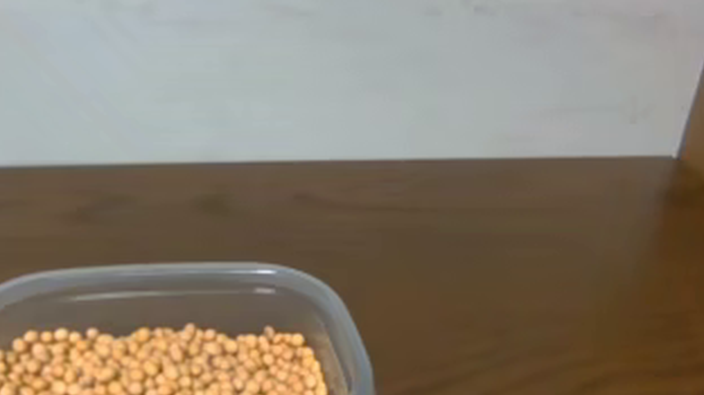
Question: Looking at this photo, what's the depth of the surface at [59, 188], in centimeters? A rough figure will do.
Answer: Its depth is about 55 centimeters.

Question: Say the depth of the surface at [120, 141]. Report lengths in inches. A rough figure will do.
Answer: Approximately 23 inches.

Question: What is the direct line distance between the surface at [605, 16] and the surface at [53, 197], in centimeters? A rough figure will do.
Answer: Around 48 centimeters.

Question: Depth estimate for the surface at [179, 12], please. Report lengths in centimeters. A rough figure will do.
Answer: It's roughly 56 centimeters from the lens.

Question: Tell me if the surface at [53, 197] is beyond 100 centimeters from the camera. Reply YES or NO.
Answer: NO.

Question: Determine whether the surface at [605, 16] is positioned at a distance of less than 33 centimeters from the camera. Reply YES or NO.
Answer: NO.

